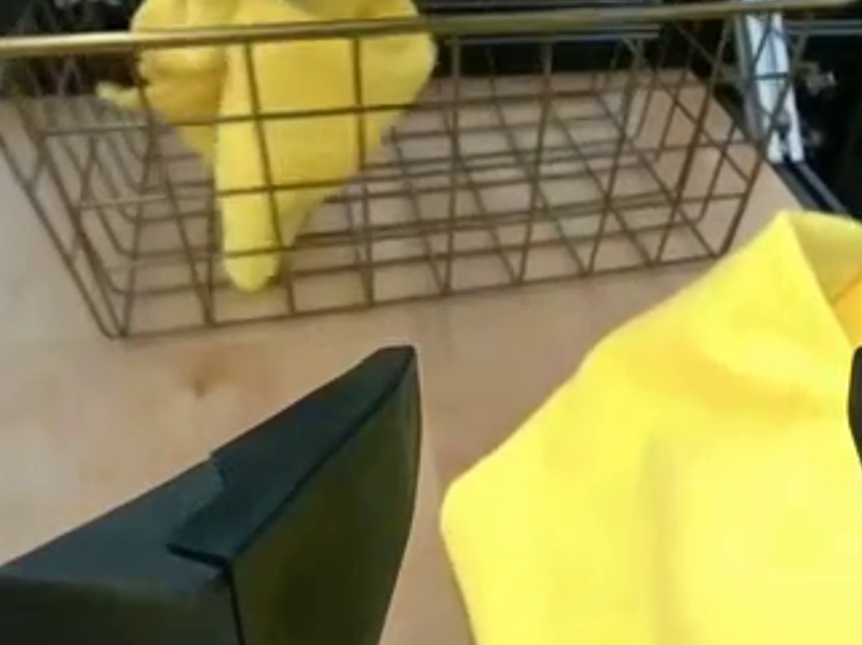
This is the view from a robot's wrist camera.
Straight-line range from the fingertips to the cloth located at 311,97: 180 millimeters.
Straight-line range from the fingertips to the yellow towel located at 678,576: 92 millimeters.
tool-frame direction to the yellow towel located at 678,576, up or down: Down.
